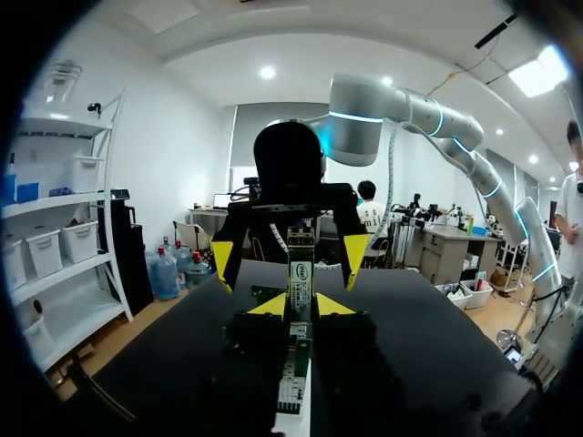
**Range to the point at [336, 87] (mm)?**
Around 251 mm

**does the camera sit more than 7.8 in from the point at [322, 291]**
Yep

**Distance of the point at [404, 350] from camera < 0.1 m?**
Nope

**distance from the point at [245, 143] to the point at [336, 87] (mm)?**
Around 3141 mm

